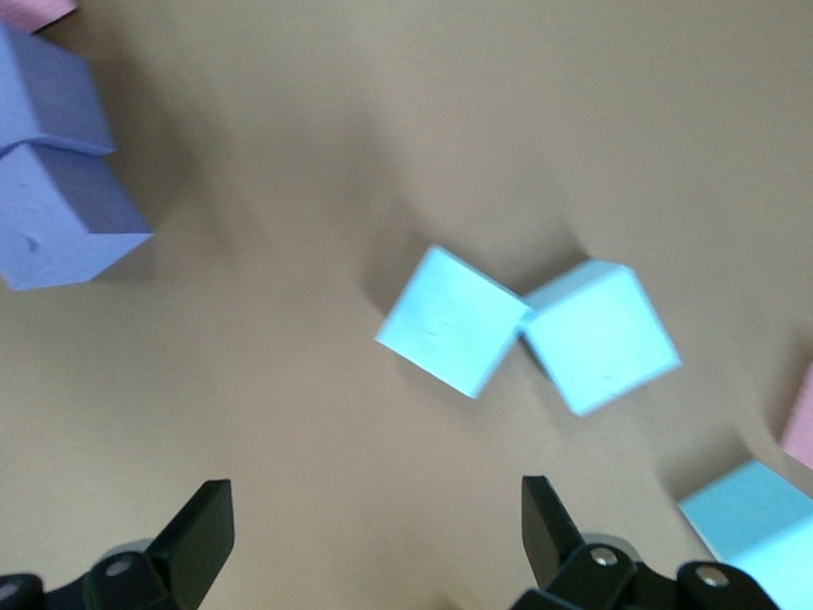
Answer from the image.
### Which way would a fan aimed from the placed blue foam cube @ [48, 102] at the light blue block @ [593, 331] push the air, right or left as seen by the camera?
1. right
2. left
1

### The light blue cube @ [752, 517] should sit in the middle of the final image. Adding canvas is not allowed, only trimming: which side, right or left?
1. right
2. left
2

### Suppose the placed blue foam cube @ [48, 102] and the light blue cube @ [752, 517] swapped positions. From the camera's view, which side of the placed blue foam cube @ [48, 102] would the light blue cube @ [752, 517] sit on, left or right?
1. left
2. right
1

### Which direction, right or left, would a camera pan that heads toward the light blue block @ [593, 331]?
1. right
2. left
1

